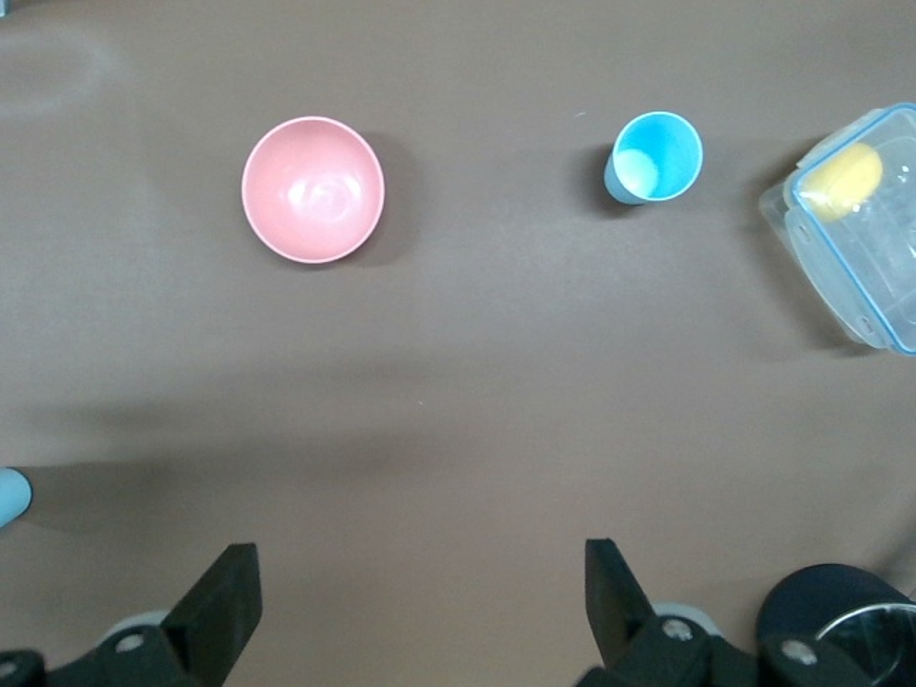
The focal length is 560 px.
Q: Is the pink bowl seen at (312, 182) skinnier than 10 inches?
Options: No | Yes
A: Yes
Q: To bring the blue cup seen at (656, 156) to the pink bowl seen at (312, 182), is the motion to the right or to the left in the image?
Options: left | right
A: left
